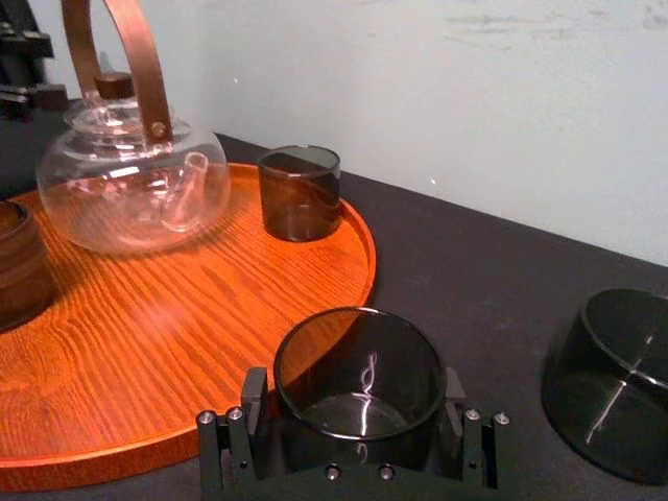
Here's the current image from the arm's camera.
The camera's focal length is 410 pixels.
Question: Need depth of pixel (585, 20) from the camera. I need it in cm. Digits only.
Answer: 30.0

Question: Estimate the camera's range to pixel (586, 310). I need it in cm. Digits only.
Answer: 19.2

Question: Camera distance of pixel (550, 362)? I need it in cm. Digits only.
Answer: 23.6

Question: farther from camera: pixel (308, 271) or pixel (349, 189)?
Answer: pixel (349, 189)

Question: Could you check if pixel (546, 22) is closer to the camera than 20 cm? True or false?
Answer: false

Question: please estimate depth for pixel (507, 72)
I need it in cm. Digits only.
Answer: 34.4

